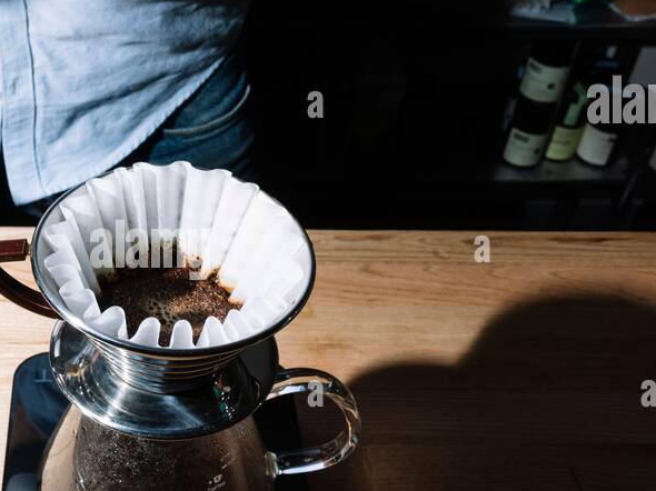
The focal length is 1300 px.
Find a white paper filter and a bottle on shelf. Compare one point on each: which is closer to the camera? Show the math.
White paper filter: at (169, 240), depth ≈ 57.1 cm
Bottle on shelf: at (538, 103), depth ≈ 149.8 cm
Comparison: 57.1 < 149.8
Answer: white paper filter
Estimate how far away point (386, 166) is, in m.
1.56
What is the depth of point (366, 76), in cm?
150.0
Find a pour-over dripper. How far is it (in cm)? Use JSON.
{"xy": [189, 238], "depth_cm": 57.0}
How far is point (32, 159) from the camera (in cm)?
91.1
